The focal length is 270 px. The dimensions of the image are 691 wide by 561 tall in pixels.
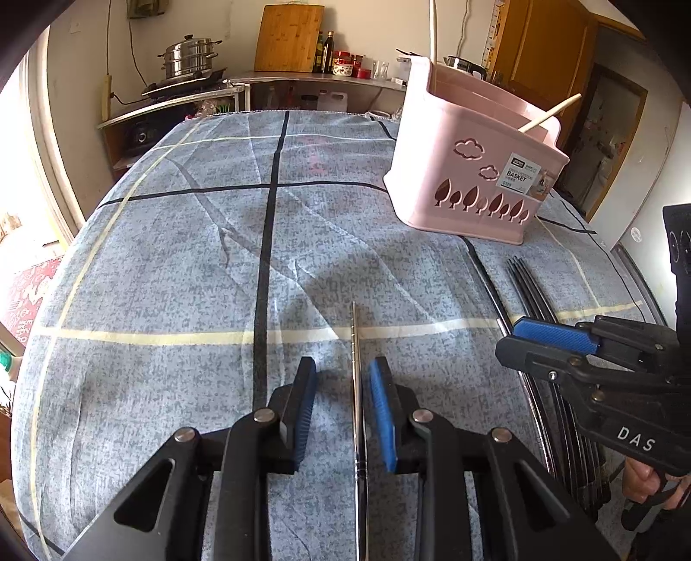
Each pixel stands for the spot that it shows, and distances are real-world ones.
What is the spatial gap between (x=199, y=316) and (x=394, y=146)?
1.084 ft

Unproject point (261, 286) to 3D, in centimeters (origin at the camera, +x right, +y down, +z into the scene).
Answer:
(-4.7, -0.6, 15.0)

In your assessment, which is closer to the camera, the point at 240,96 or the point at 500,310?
the point at 500,310

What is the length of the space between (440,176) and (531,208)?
109 mm

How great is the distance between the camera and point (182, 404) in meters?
0.104

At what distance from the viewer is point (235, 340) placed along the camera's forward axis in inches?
5.06

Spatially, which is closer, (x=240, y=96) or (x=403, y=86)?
(x=240, y=96)

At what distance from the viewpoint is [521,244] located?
22.9cm

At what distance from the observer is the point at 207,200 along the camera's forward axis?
0.199 meters

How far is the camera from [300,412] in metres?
0.083

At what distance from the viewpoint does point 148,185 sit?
0.212 m

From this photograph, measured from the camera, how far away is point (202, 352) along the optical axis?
12.2cm

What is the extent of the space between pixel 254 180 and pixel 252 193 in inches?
0.97

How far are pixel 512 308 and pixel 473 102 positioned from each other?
0.172m

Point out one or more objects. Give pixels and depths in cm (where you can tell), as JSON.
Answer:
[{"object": "steel chopstick", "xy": [356, 344], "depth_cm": 13.6}, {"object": "steel steamer pot", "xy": [190, 55]}, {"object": "pink divided chopstick basket", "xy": [472, 174], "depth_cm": 17.3}, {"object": "cutting board", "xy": [290, 39]}, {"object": "table", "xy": [173, 259], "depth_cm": 15.6}]

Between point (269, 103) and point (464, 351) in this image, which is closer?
point (464, 351)

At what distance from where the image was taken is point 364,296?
15.6 centimetres

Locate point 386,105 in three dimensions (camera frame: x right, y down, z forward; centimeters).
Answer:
(26.4, -111.1, 123.9)
